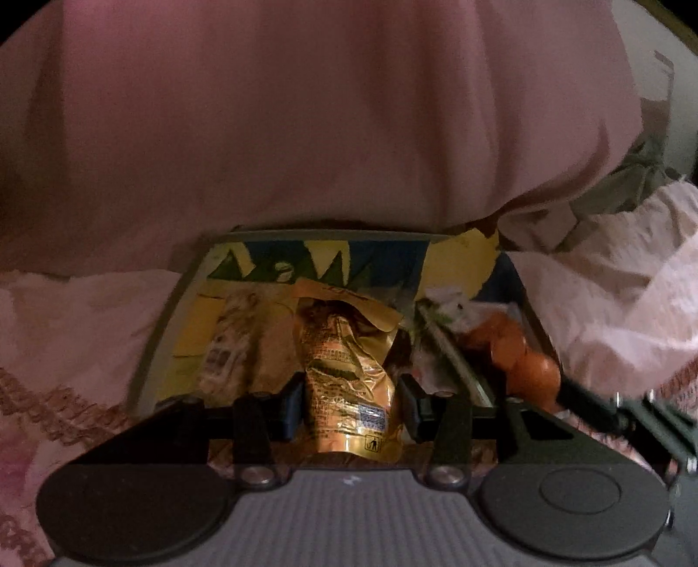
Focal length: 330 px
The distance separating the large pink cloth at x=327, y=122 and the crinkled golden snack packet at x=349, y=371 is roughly 352 mm.
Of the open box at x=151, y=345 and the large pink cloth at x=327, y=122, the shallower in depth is the open box.
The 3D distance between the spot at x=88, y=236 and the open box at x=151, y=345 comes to 363 mm.
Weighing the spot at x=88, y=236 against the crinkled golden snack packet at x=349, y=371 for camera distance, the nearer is the crinkled golden snack packet at x=349, y=371.
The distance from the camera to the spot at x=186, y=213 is 427 mm.
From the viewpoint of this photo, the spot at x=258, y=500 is 51 mm away.
